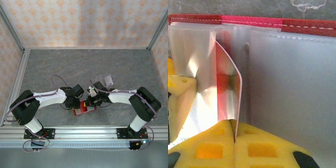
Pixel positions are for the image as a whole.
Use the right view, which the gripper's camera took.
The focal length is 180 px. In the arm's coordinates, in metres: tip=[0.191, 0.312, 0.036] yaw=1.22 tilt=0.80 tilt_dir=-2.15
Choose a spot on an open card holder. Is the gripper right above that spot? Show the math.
Open card holder: pixel (327, 28)
Spot straight below the gripper: (253, 120)
Offset right in the picture ~ 0.031 m
Offset up in the picture ~ 0.053 m
Picture right, in the arm's axes = (cos(yaw), sin(yaw)) = (cos(1.22), sin(1.22)) = (0.344, 0.939)
Picture up, in the arm's axes = (-sin(yaw), cos(yaw)) = (-0.939, 0.344)
Move = offset right * picture right + offset up * picture up = 0.031 * (0.344, 0.939) + 0.053 * (-0.939, 0.344) = (-0.039, 0.047) m
Goal = tip + move = (0.191, 0.312) + (-0.039, 0.047) = (0.152, 0.359) m
Length of the move = sqrt((-0.039)**2 + 0.047**2) = 0.061 m
Lined up (within 0.02 m)? 0.061 >= 0.02, so no
